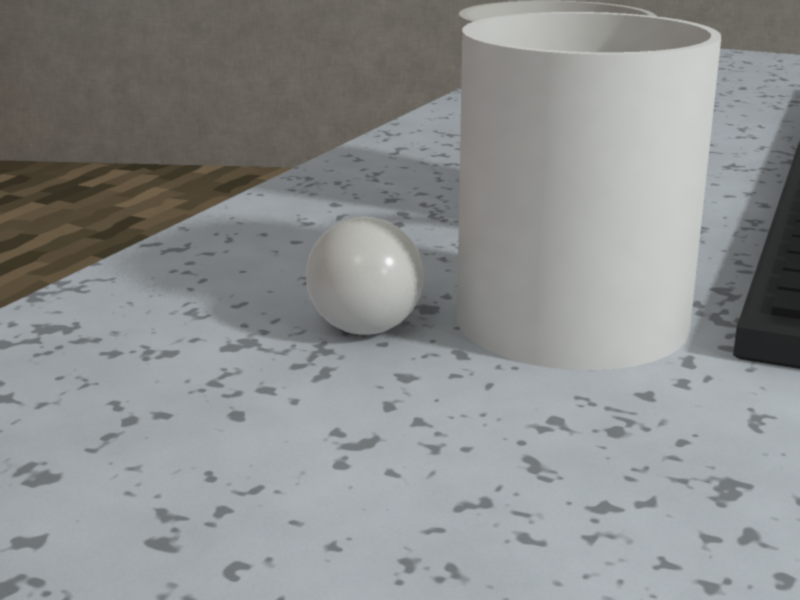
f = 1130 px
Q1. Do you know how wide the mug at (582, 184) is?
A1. Somewhere near 3.1 inches.

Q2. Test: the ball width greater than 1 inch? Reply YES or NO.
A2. YES

